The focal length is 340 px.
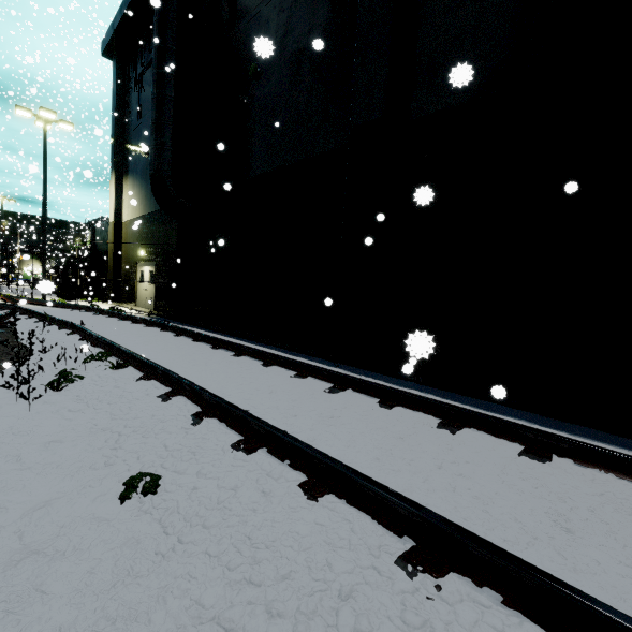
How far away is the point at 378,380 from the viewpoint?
6181 mm

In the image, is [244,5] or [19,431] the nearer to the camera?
[19,431]

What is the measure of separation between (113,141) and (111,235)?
566 centimetres

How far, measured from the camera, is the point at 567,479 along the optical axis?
281 centimetres

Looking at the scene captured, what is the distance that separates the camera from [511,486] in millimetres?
2615

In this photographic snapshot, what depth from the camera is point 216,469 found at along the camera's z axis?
8.60 feet

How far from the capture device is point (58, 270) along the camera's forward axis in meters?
33.5

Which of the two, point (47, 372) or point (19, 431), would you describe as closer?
point (19, 431)

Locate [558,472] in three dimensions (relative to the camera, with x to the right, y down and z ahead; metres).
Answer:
(2.06, 1.34, 2.87)

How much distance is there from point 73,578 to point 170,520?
0.52 metres

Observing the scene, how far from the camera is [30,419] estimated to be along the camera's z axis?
3.57 m

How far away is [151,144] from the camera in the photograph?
12.0 metres

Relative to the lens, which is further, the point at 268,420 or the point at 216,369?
the point at 216,369

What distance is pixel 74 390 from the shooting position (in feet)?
14.9

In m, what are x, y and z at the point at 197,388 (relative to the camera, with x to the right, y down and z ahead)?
(-1.35, 0.84, 3.94)

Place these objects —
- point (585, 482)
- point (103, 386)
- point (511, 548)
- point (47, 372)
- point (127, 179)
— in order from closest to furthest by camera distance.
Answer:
point (511, 548) → point (585, 482) → point (103, 386) → point (47, 372) → point (127, 179)

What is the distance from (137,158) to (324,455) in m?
21.8

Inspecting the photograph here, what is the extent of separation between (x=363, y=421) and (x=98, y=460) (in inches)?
98.6

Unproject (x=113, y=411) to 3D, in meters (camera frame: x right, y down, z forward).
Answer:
(-2.21, 1.05, 3.76)

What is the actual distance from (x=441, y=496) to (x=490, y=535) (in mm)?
419

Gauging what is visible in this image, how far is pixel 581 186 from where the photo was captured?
16.0 ft

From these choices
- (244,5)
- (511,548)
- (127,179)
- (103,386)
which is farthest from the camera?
(127,179)

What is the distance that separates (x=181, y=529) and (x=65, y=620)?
2.14 feet
